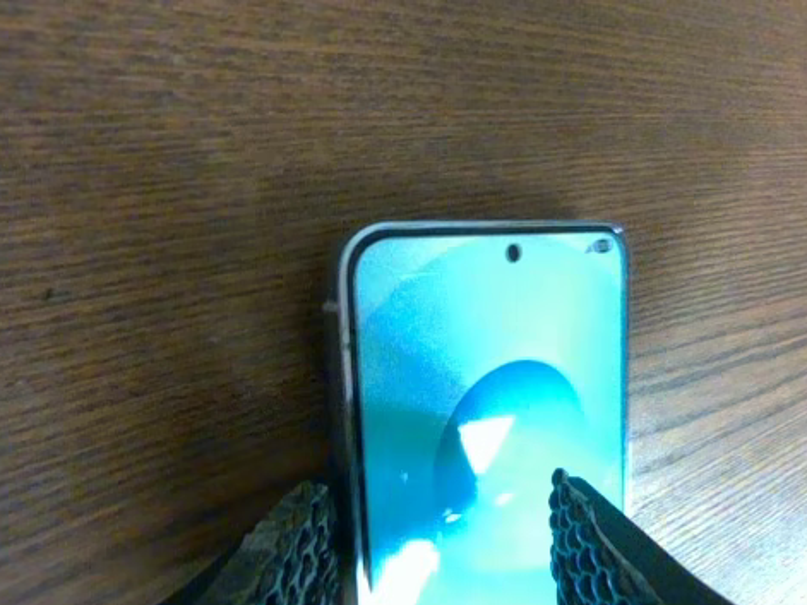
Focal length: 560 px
Which side of the fingers is the phone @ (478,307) on, and how far over? Tell me briefly.
Around 0.6 centimetres right.
How far forward until the jaws are level with the phone? Answer in a sentence.
I'd say 1.9 centimetres.
Compute the up-down displacement of the phone from the gripper's pointing axis in the tool frame. Tell me briefly.
Target offset 2.8 centimetres up.
